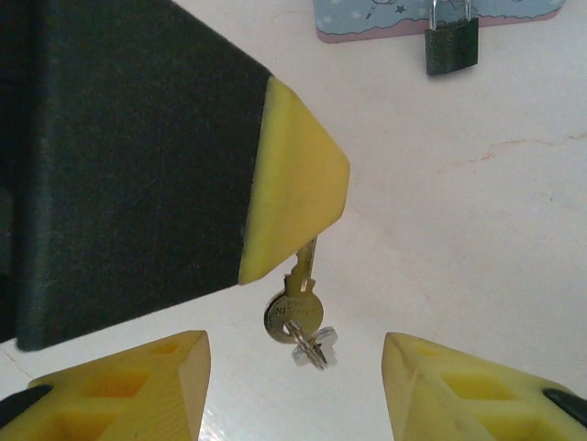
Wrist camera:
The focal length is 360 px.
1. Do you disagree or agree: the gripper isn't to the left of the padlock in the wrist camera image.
disagree
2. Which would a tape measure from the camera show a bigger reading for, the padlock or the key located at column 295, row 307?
the padlock
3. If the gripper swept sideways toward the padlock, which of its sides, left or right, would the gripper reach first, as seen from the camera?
left
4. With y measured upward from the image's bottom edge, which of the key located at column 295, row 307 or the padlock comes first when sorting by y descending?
the padlock
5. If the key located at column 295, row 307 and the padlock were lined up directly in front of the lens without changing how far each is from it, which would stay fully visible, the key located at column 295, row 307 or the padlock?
the key
